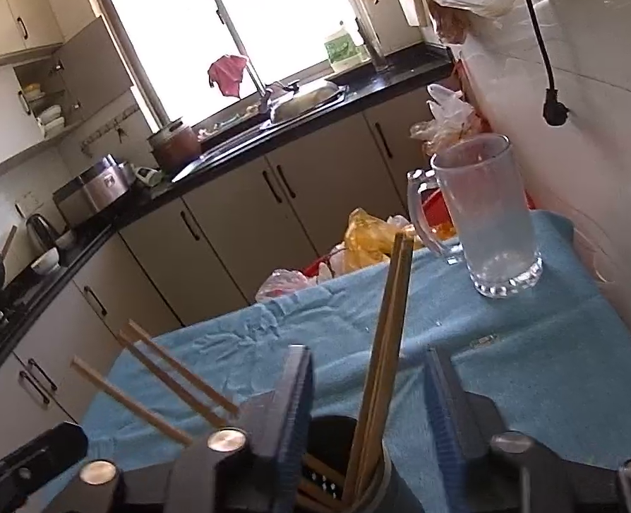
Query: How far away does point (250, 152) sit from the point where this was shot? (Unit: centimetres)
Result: 145.5 cm.
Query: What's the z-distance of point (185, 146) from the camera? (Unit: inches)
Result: 72.7 in.
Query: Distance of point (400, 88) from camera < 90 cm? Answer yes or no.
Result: No.
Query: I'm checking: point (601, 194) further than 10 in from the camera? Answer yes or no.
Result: Yes.
